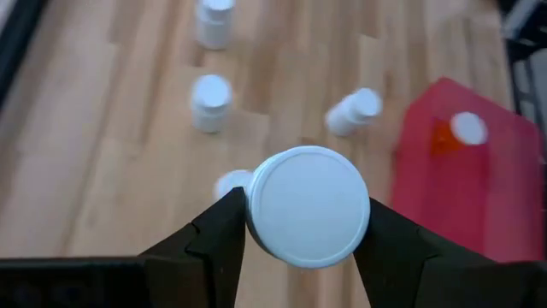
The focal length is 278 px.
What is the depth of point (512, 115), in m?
0.397
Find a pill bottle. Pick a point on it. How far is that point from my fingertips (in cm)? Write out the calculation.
Where the fingertips would meet: pixel (300, 205), depth ≈ 11.0 cm
Pill bottle: pixel (308, 205), depth ≈ 7.9 cm
Ahead = object depth − fingertip depth = 7.9 − 11.0 = -3.1 cm
Right of the fingertips ≈ -0.1 cm
Down from the fingertips ≈ -0.5 cm
Total distance = √(ahead² + right² + down²) = √((-3.1)² + (-0.1)² + (-0.5)²) = 3.1 cm
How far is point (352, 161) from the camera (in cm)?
37.8
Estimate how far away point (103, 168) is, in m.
0.292
